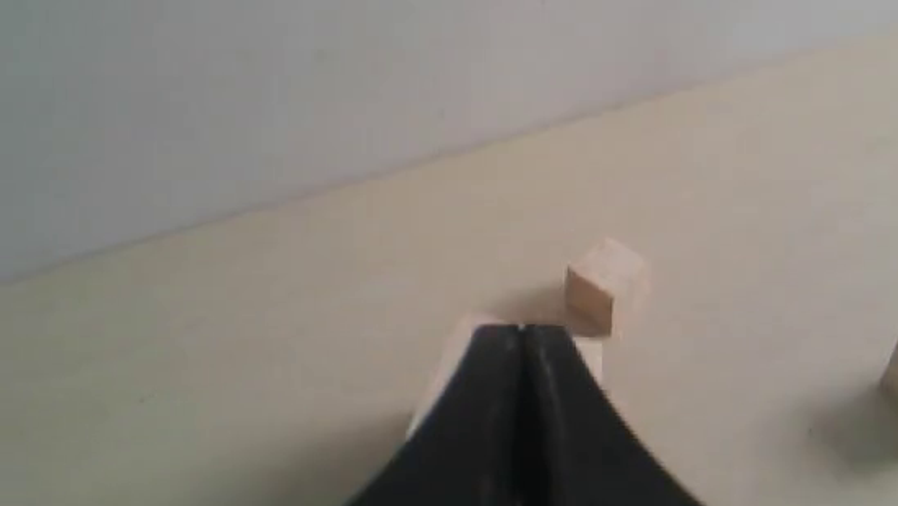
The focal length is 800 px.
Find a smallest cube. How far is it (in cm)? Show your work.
Position in the image: (609, 284)
Opposite edges: (584, 317), (631, 249)
Apparent span = √((631 − 584)² + (317 − 249)²) = 83 px
Physical span ≈ 5.4 cm
Distance = focal length × physical span ÷ apparent span = 800 × 5.4 ÷ 83 = 52.0 cm
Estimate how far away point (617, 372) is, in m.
0.50
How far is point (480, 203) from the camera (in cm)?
62.9
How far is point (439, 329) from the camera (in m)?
0.54
